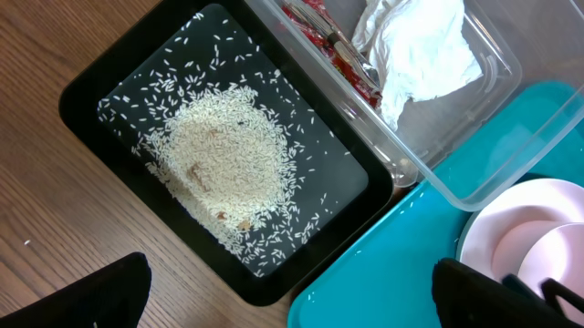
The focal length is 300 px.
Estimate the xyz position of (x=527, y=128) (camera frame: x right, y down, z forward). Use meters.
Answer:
(0.265, -0.042, 0.331)

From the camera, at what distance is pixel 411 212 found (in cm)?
33.0

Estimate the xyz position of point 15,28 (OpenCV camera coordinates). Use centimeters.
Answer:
(-26.5, -13.1, 28.1)

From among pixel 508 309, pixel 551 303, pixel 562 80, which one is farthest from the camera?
pixel 562 80

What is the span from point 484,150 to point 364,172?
14.0 centimetres

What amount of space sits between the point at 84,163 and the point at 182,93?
0.124 metres

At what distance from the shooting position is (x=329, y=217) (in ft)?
1.061

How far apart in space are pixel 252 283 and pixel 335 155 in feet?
0.537

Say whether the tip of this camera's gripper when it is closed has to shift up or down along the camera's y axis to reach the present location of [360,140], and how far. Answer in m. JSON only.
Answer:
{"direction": "up", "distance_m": 0.058}

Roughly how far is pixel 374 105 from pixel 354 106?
0.061 feet

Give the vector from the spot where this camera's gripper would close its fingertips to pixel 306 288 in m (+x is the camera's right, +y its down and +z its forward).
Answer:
(0.016, 0.105, 0.236)

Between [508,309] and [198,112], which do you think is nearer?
[508,309]

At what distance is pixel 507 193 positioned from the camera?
317mm

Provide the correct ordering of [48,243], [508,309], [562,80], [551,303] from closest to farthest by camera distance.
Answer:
[508,309]
[551,303]
[48,243]
[562,80]

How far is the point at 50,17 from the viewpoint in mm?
283

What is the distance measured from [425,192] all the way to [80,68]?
0.381 m

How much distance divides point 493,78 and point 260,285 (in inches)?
13.24

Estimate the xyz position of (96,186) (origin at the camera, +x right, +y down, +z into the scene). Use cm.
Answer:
(-20.3, 2.2, 30.3)

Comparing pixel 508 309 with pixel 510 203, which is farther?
pixel 510 203

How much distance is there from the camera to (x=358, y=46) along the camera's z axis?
28.5 cm

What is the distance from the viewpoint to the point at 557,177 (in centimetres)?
34.1

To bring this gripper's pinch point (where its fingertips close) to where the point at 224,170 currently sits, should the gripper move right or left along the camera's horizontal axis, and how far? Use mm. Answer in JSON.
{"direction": "left", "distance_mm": 70}

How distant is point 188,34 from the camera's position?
290mm

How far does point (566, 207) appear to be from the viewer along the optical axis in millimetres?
333

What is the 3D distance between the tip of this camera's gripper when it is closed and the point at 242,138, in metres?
0.225

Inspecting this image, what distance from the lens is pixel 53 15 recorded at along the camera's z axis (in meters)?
0.283

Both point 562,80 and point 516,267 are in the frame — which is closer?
point 516,267
